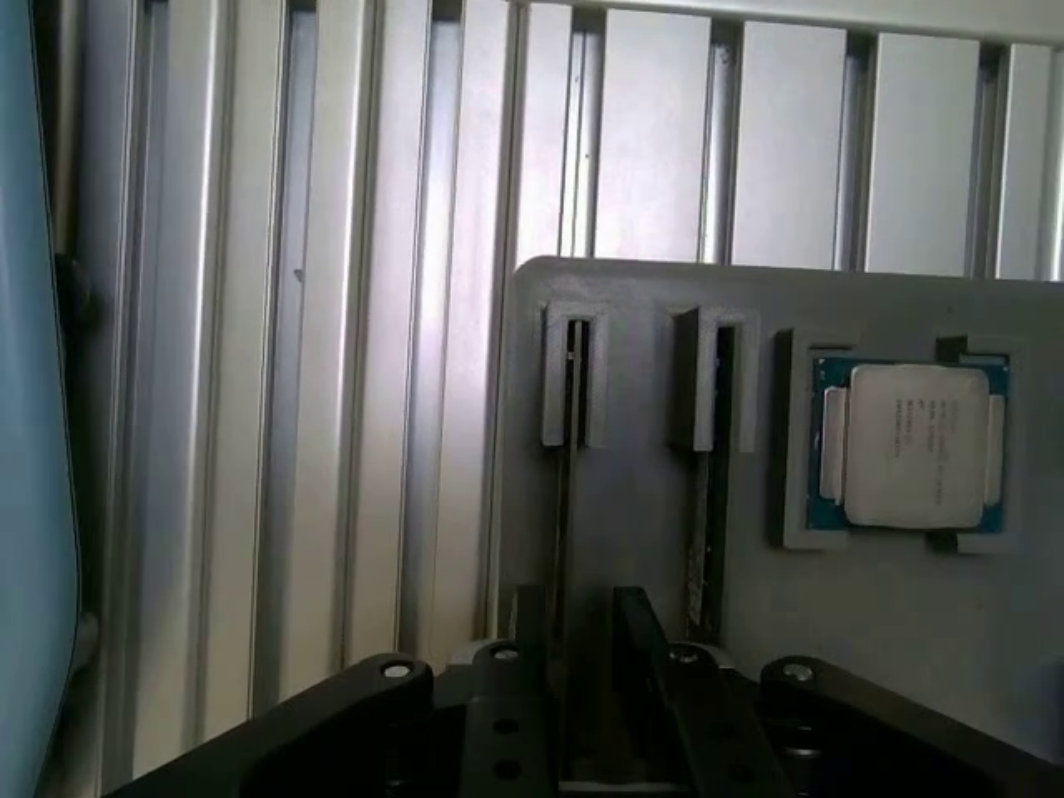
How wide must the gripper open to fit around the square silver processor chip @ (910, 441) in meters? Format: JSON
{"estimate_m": 0.039}

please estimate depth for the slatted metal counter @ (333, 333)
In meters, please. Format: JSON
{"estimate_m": 0.183}

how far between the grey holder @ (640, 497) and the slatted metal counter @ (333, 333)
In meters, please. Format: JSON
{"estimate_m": 0.097}

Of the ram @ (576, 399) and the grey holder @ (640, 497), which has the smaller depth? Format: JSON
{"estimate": "ram"}

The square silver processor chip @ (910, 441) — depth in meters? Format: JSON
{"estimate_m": 0.167}

